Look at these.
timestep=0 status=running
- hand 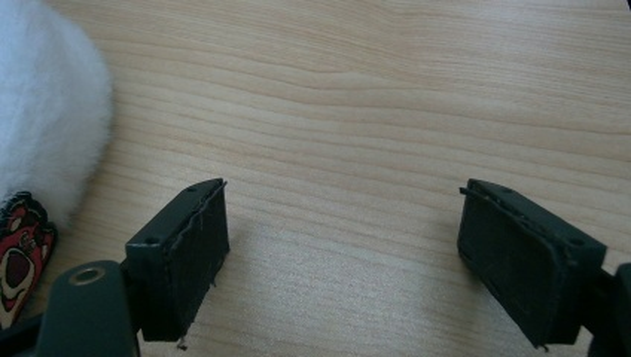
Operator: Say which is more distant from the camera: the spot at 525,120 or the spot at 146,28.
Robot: spot at 146,28
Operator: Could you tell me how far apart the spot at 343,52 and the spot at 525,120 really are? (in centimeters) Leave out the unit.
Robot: 8.1
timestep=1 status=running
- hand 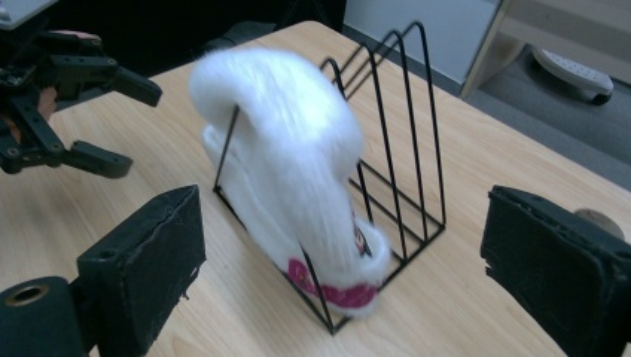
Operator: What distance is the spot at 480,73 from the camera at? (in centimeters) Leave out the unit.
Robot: 139.7
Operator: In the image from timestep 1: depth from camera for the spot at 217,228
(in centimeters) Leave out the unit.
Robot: 32.2
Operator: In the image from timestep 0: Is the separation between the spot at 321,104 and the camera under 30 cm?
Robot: yes
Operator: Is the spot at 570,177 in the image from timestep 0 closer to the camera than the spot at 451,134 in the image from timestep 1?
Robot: yes
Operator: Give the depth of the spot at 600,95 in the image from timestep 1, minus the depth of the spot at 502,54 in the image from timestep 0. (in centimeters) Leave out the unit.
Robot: 129.3
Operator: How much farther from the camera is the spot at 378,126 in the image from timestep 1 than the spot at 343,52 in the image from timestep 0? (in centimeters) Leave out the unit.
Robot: 28.5
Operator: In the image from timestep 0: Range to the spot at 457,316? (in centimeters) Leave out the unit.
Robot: 9.2
